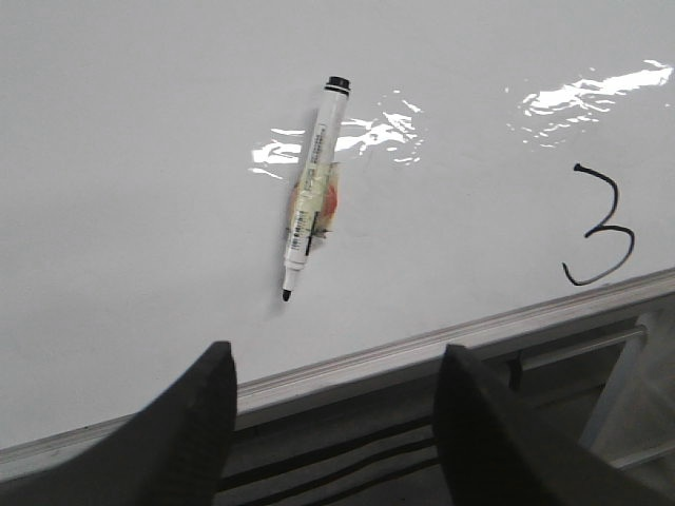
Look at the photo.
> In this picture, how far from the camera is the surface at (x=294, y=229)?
31.3 cm.
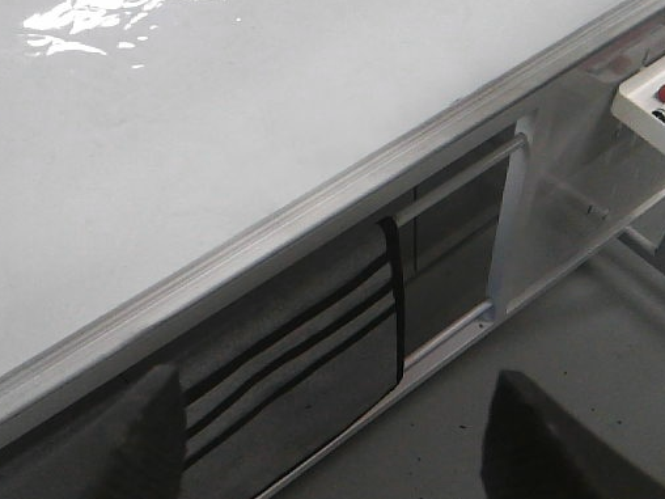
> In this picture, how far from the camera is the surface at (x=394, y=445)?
110.3 cm.
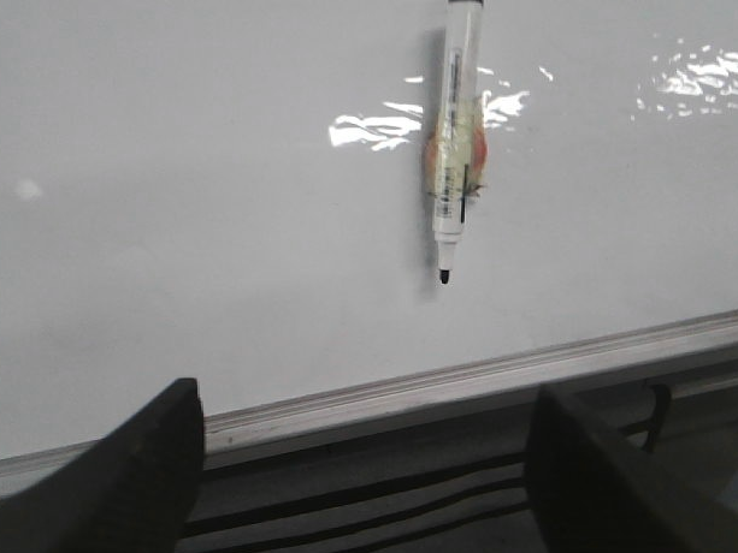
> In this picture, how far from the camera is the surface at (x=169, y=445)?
9.5 cm.
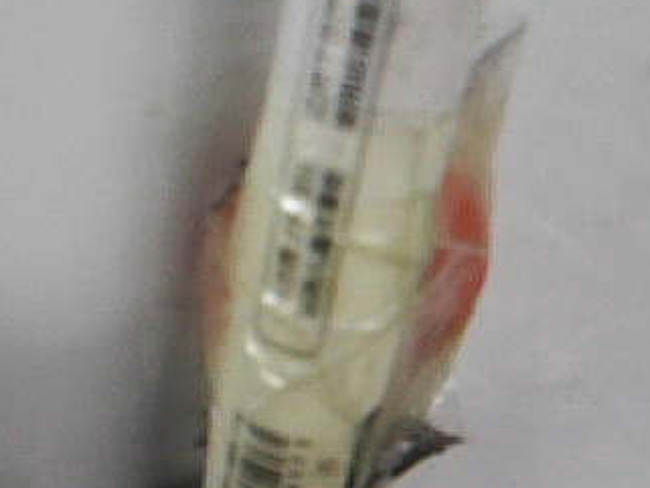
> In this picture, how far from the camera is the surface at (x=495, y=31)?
10.5 cm.
